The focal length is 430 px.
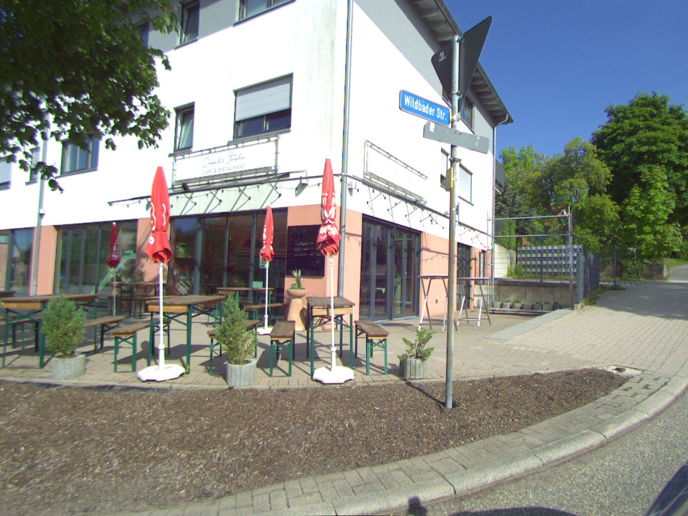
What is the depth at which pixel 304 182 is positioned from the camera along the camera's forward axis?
28.9 feet

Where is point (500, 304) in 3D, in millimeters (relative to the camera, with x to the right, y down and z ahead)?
(5346, 1524, 14501)

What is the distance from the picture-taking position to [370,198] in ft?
32.8

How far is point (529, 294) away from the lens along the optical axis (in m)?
15.9

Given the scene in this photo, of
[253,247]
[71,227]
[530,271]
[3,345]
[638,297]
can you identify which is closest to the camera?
[3,345]

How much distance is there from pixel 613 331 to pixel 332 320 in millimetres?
5123

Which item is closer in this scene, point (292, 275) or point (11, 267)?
point (292, 275)

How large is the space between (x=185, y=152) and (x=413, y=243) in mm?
6791

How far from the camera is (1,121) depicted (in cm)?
591

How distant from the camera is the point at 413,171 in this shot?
12.0 metres

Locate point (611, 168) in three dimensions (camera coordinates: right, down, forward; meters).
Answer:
(15.22, -4.91, 23.84)

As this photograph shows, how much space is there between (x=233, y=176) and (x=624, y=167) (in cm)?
2524

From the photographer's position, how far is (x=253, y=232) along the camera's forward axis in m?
9.84

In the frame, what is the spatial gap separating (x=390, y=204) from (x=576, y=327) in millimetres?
5025

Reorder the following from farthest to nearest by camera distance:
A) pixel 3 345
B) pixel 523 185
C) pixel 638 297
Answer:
pixel 523 185, pixel 638 297, pixel 3 345

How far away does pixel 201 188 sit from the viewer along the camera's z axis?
9301 millimetres

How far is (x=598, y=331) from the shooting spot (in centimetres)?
743

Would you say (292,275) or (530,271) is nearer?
(292,275)

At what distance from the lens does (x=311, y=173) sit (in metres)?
8.89

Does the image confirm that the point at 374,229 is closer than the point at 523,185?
Yes

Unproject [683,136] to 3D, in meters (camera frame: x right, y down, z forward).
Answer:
(20.18, -6.93, 24.81)

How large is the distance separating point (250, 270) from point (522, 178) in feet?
72.9

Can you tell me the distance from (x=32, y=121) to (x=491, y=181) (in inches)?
683
